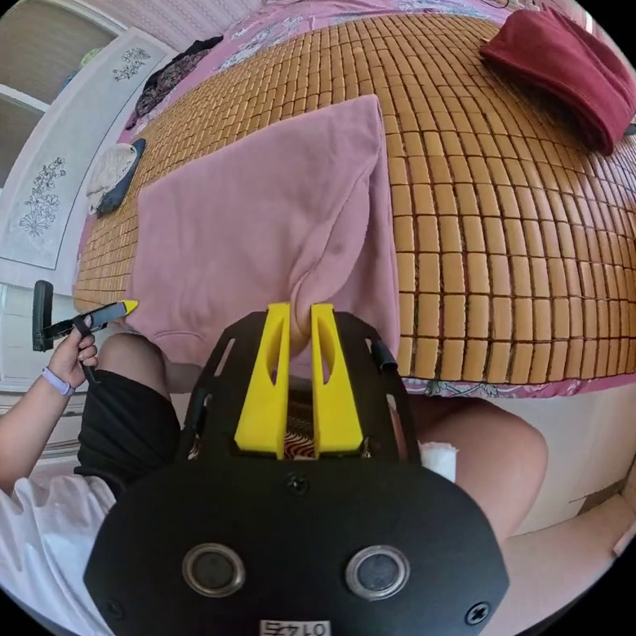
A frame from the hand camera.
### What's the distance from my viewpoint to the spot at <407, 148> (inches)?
about 8.9 in

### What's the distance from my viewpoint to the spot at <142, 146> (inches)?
about 20.5 in

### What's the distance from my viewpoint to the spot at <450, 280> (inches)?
about 8.2 in

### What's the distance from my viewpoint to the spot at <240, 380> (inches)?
about 3.0 in

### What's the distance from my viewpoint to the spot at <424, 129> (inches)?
about 8.6 in

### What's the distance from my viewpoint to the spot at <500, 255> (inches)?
about 7.5 in

